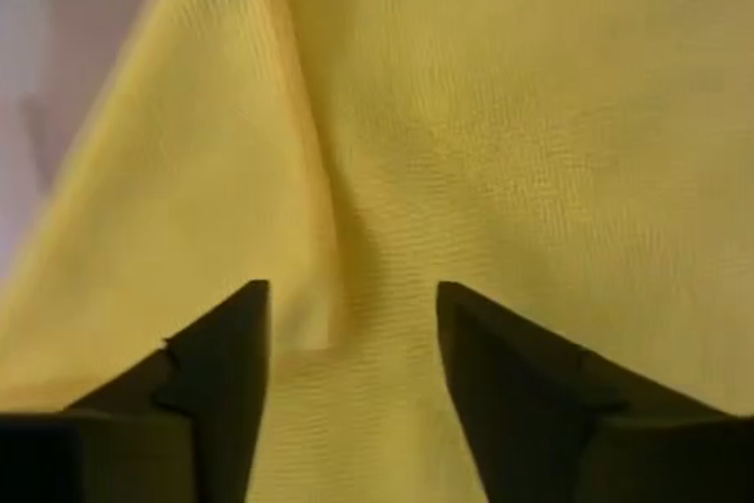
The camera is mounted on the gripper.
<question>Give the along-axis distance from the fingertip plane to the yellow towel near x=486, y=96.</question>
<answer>3.9 centimetres or so.</answer>
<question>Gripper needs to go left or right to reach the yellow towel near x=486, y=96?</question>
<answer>right</answer>
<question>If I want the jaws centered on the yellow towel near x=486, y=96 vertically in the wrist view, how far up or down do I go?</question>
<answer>Should be 3.6 centimetres up.</answer>
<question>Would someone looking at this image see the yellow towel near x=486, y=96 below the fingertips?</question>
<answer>No.</answer>
